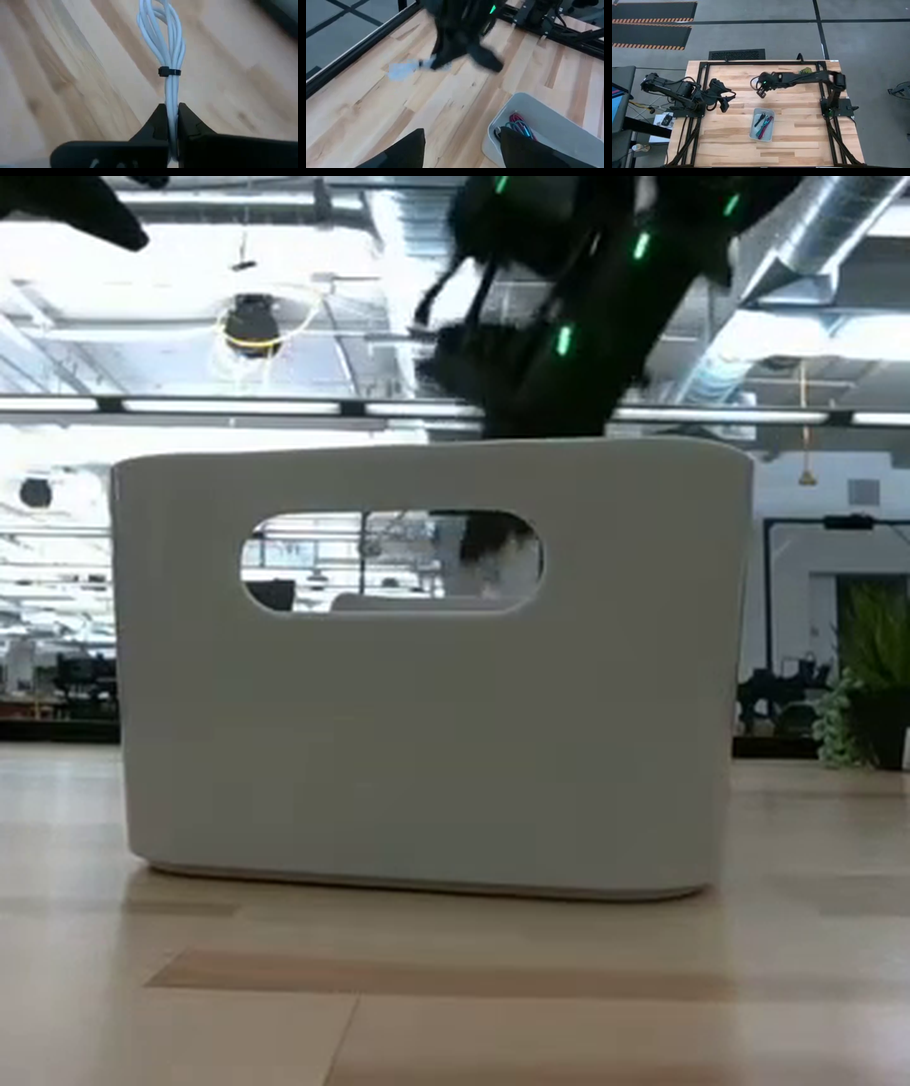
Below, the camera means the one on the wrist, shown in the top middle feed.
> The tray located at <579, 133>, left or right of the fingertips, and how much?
right by 24.5cm
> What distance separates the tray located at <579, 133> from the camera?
34.7cm
